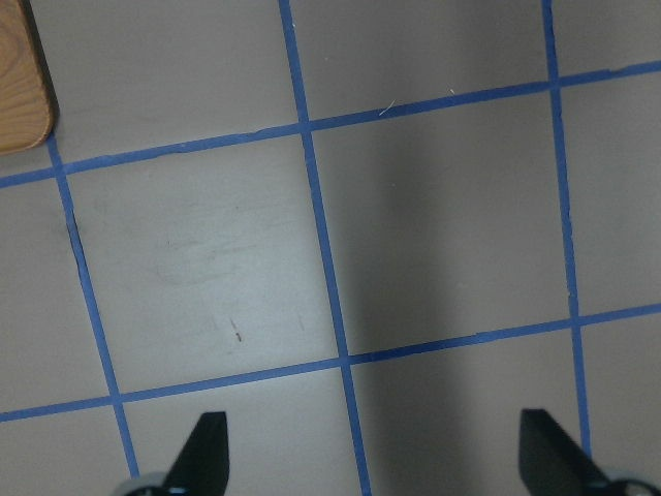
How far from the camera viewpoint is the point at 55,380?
49.1cm

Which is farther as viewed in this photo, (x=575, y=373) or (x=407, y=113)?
(x=575, y=373)

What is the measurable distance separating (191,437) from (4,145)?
1.468ft

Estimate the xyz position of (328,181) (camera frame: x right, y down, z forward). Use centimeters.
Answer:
(-0.6, -6.4, 46.4)

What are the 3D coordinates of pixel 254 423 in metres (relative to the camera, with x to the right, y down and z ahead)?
(-0.085, 0.185, 0.502)

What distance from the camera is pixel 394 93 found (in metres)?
0.45

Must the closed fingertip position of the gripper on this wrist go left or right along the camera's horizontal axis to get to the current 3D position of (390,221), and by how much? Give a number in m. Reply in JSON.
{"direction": "right", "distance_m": 0.043}

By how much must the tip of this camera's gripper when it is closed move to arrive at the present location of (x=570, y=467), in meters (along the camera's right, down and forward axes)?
(0.044, -0.006, -0.047)

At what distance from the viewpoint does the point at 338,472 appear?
51.2 centimetres

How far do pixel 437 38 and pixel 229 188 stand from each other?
0.24m

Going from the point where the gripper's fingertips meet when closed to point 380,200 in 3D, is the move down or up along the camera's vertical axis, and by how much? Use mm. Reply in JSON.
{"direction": "up", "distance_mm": 104}

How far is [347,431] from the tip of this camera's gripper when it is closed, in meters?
0.37

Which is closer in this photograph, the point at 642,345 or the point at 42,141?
the point at 42,141

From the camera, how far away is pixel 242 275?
47.7 centimetres

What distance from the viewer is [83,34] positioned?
1.442 feet

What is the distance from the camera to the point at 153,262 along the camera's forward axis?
0.47 metres

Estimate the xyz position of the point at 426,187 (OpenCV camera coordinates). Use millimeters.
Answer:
(89, -58, 466)

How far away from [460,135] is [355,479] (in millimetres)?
375

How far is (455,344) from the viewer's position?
0.49 m

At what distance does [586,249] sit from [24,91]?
561 mm

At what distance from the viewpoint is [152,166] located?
45.9cm

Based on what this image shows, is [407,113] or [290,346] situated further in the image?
[290,346]

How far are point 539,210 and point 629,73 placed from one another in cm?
15.1

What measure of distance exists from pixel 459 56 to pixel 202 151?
25.8 centimetres

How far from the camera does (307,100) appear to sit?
451 millimetres
